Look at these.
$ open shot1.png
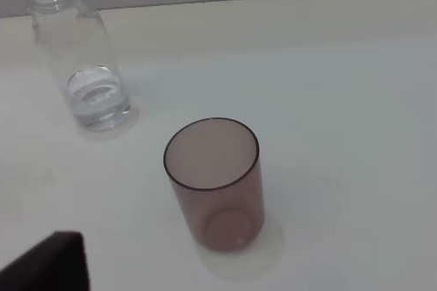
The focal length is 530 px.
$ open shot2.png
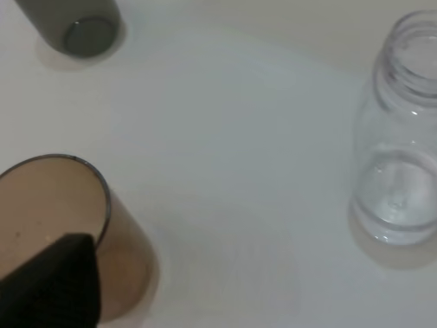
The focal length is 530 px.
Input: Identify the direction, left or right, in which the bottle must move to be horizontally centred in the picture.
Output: left
